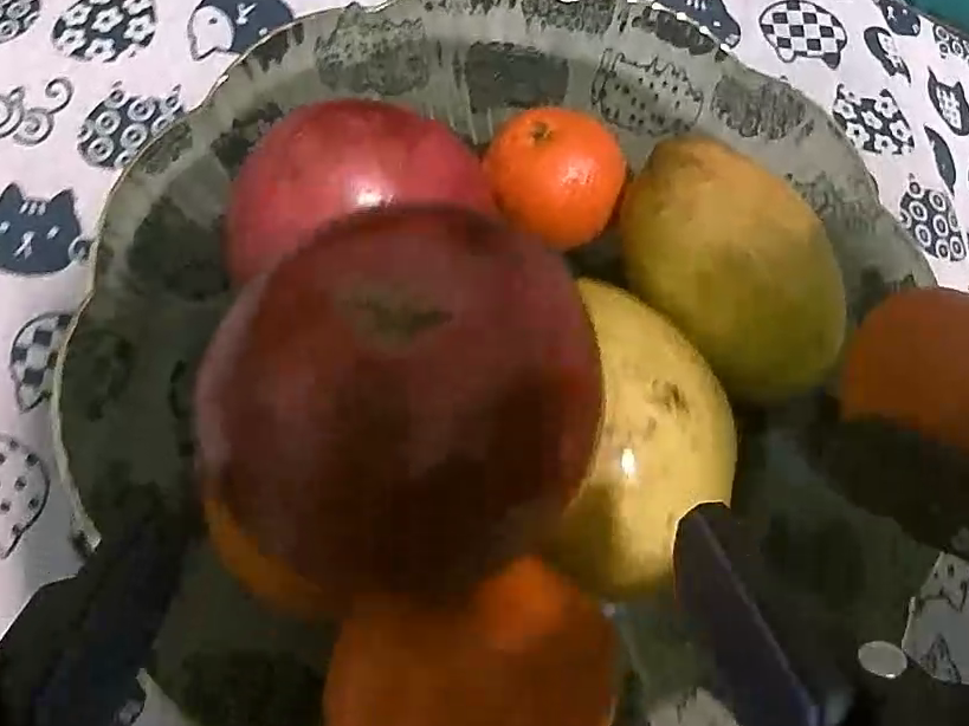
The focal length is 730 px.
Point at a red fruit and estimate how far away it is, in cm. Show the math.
Pixel: (325, 162)
Edges: (228, 208), (462, 140)
Size in the image = √((462 − 228)² + (208 − 140)²) = 244 px
Real size ≈ 5.8 cm
Depth = focal length × real size / size in the image = 730 × 5.8 / 244 = 17.4 cm
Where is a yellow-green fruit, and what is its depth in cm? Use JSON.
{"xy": [667, 434], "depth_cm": 14.9}
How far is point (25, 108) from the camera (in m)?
0.23
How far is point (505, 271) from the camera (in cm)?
10.6
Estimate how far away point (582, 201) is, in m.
0.20
